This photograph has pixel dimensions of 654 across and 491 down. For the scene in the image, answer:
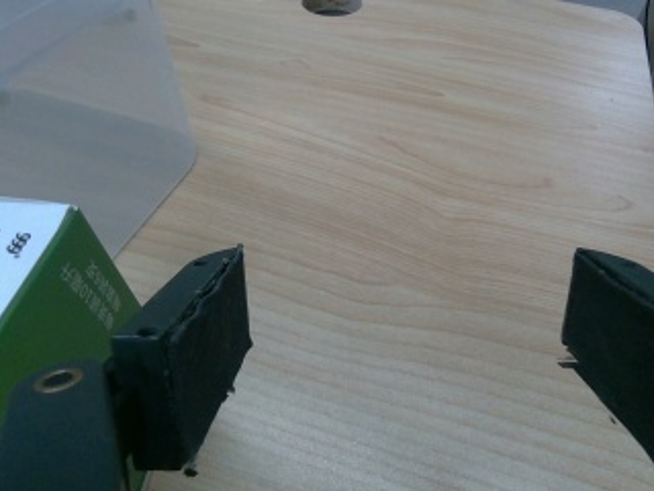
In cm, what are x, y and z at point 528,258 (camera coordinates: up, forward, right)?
(-0.6, 20.0, 9.5)

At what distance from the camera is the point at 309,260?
0.204 meters

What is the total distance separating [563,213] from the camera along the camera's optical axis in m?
0.217

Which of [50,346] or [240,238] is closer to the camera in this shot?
[50,346]

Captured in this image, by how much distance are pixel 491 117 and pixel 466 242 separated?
10.5cm

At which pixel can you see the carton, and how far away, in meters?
[7,297], 0.086 meters

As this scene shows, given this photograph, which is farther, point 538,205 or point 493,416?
point 538,205

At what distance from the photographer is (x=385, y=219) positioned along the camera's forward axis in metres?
0.218

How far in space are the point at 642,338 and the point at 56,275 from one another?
0.364 ft

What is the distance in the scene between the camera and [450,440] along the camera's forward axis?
0.502 ft

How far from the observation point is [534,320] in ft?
0.592

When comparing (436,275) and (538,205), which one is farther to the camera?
(538,205)

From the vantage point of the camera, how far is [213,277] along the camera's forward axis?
0.085m

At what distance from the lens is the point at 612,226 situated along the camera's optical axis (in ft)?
0.693

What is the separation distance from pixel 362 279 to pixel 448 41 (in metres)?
0.226

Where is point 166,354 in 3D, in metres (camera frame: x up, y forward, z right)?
(-0.015, 0.064, -0.022)

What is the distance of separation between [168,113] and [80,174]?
56 millimetres

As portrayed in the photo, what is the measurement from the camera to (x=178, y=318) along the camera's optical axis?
0.069 metres
